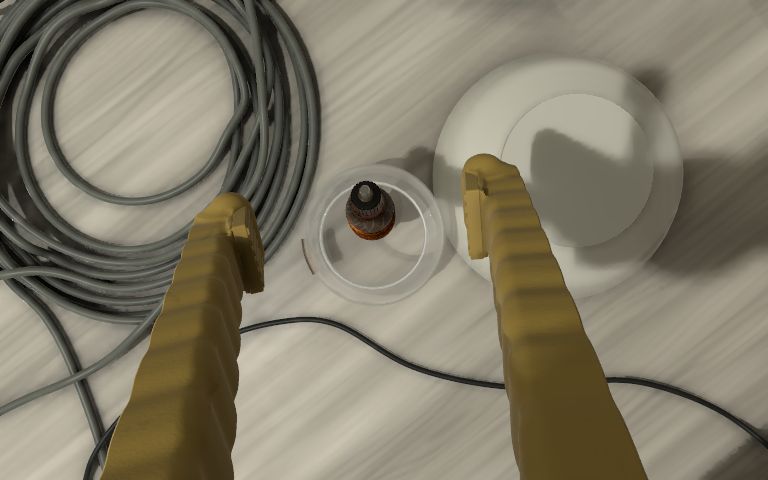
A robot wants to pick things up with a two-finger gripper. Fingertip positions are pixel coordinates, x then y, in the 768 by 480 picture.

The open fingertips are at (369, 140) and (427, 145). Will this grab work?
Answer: No

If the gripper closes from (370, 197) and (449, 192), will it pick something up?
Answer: No

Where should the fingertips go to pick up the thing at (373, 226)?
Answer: [[328, 211], [406, 206]]

